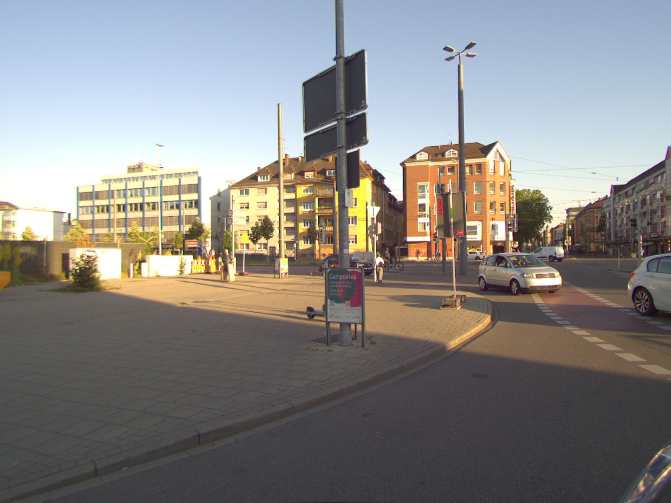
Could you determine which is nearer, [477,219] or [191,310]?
[191,310]

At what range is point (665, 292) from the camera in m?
9.15

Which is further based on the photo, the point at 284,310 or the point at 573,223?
the point at 573,223

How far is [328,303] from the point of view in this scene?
6875 mm

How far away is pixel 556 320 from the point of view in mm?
9220

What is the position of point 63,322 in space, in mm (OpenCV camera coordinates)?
(-6590, 1643, 10144)

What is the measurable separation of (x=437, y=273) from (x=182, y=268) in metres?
18.3

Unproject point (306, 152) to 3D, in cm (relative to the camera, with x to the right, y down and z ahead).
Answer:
(-55, -185, 806)

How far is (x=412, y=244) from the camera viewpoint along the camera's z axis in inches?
2932

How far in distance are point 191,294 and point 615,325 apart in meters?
13.7

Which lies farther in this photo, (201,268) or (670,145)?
(670,145)

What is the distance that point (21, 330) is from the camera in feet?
29.3

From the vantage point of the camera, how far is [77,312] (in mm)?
11460

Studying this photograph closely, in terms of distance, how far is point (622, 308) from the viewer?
10379 millimetres

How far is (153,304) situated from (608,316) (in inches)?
494

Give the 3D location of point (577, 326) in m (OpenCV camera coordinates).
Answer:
(4.88, 1.46, 8.41)

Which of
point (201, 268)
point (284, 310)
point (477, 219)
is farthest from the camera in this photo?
point (477, 219)

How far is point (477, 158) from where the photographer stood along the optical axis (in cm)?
7112

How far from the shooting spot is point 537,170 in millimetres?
26745

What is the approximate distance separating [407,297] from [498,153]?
65.9 m

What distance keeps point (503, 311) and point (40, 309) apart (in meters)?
13.0

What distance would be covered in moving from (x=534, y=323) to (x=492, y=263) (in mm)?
8273

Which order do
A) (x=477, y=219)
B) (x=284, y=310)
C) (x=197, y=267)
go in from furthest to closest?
(x=477, y=219), (x=197, y=267), (x=284, y=310)
